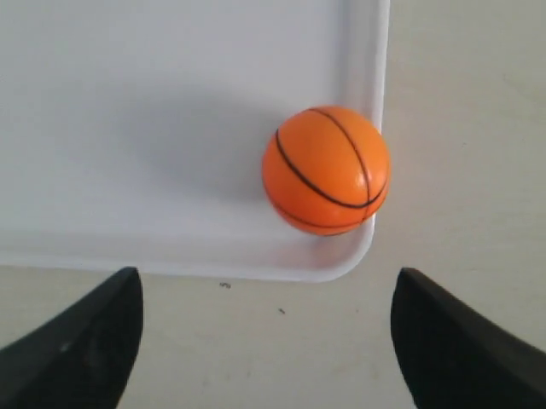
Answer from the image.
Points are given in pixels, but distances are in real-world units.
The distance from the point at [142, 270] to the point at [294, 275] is 8.8 cm.
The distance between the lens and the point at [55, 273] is 25.2 cm.
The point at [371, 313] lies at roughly 23.2 cm from the camera.
